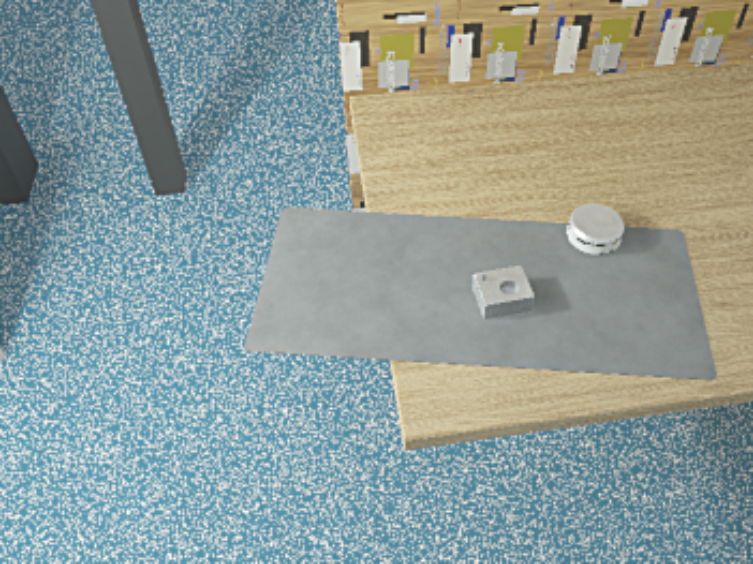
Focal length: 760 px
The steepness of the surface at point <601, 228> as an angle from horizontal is 2°.
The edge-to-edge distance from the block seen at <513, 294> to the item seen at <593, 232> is 113 mm.
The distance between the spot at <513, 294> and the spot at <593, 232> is 179 mm.
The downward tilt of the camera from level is 50°.
